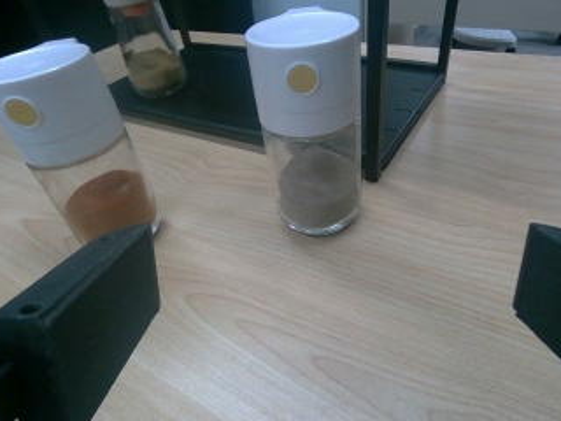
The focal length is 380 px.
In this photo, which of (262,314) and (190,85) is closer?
(262,314)

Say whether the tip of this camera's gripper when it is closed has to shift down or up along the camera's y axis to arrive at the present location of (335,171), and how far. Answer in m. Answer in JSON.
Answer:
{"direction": "up", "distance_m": 0.033}

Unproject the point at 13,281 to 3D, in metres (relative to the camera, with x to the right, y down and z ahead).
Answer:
(-0.193, 0.052, 0.285)

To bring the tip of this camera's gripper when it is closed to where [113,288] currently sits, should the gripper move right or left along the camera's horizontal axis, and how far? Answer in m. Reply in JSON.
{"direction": "left", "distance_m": 0.047}

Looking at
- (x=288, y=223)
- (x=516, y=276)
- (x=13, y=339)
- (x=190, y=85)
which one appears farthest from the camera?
(x=190, y=85)

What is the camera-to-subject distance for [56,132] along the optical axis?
20.8cm

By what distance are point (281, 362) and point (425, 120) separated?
0.943ft

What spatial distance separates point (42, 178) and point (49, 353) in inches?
8.01

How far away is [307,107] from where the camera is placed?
0.201 m

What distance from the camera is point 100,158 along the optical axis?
0.229 metres

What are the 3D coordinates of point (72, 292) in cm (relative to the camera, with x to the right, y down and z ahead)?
(-3.5, 1.4, 6.6)

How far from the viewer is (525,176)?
293 mm

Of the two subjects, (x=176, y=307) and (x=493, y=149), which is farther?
(x=493, y=149)

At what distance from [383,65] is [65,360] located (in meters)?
0.237

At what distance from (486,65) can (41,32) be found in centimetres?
53.4

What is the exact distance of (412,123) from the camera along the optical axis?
14.49 inches

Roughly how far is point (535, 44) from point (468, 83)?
2.119 m

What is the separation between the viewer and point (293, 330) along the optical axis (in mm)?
219

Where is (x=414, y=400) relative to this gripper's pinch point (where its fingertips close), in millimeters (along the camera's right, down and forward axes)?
(50, 83, 67)

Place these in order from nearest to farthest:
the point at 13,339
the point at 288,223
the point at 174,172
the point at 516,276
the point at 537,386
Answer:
the point at 13,339, the point at 537,386, the point at 516,276, the point at 288,223, the point at 174,172

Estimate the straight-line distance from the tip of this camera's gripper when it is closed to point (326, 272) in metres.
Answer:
0.140

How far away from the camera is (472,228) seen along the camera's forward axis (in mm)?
258

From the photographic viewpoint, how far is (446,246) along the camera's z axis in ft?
0.819

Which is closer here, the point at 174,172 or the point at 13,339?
the point at 13,339

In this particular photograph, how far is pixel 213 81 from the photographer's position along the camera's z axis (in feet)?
1.650

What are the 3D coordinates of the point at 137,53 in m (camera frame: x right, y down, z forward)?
(-0.163, -0.180, 0.445)

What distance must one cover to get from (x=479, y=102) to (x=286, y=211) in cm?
27.2
